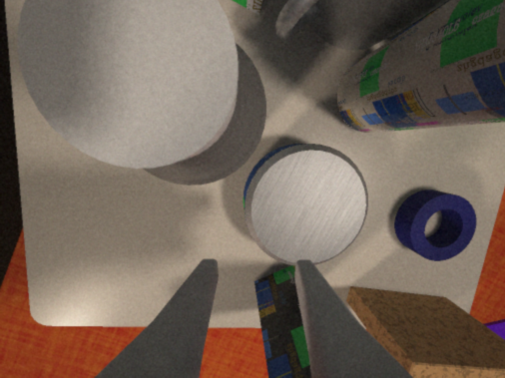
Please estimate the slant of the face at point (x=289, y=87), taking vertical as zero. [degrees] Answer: 90
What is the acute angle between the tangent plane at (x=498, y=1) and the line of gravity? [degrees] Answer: 1
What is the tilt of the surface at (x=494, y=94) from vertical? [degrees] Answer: 0
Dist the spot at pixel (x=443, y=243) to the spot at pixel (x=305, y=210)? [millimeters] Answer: 130
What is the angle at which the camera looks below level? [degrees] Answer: 78
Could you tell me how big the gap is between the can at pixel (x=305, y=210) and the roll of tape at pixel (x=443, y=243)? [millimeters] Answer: 46
